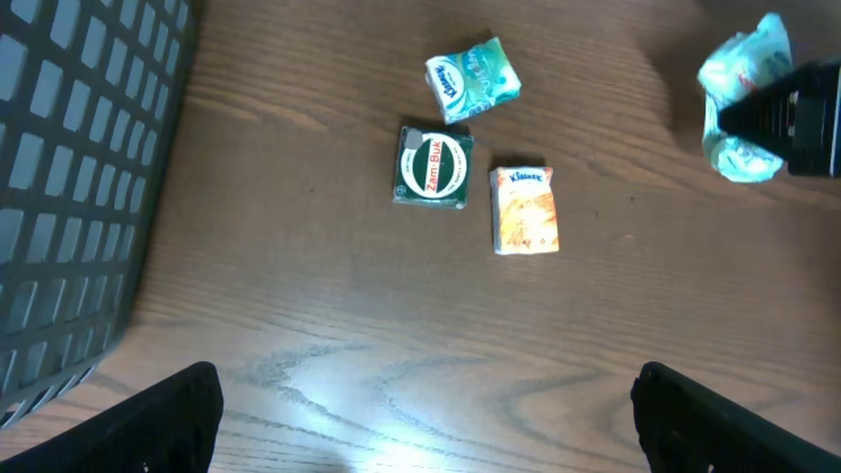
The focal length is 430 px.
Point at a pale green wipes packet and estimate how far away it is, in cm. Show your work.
Pixel: (471, 78)
Edges: (435, 94), (509, 63)
Size in pixels = √((509 − 435)² + (94 − 63)²) = 80 px
Real size ≈ 6.9 cm
Distance from the camera = focal length × real size ÷ size in pixels = 430 × 6.9 ÷ 80 = 37.1 cm
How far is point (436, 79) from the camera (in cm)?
35.6
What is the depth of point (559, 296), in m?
0.388
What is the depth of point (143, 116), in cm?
29.7
